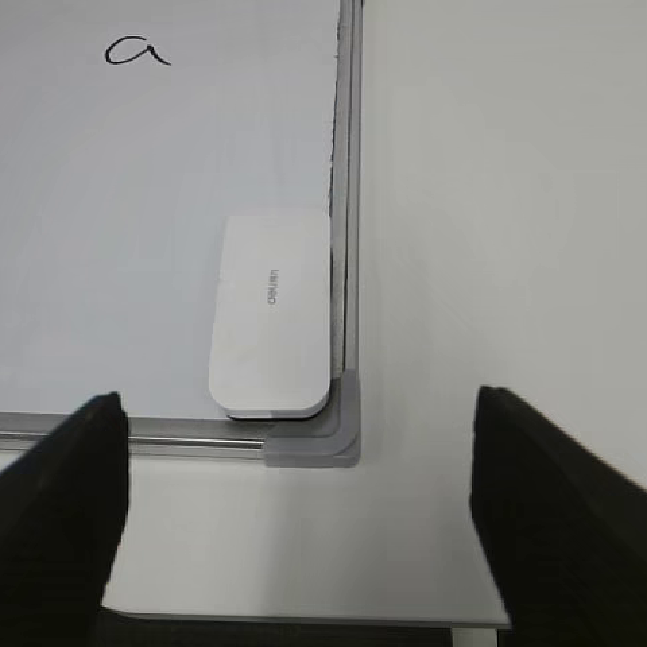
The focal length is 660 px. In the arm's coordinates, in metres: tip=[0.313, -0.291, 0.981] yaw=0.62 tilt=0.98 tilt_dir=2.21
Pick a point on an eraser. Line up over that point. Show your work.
Eraser: at (270, 314)
Spot straight below the gripper: (306, 603)
Error right in the image ~ -0.016 m
Error up in the image ~ 0.136 m
Image right, in the arm's axes = (cos(yaw), sin(yaw)) = (cos(0.62), sin(0.62)) = (0.814, 0.581)
Image up, in the arm's axes = (-sin(yaw), cos(yaw)) = (-0.581, 0.814)
Move = error right * image right + error up * image up = -0.016 * (0.814, 0.581) + 0.136 * (-0.581, 0.814) = (-0.092, 0.101) m
Goal = tip + move = (0.313, -0.291) + (-0.092, 0.101) = (0.221, -0.190) m
Distance to move = sqrt((-0.092)**2 + 0.101**2) = 0.137 m
Lined up to begin with (within 0.02 m)? 0.137 >= 0.02, so no
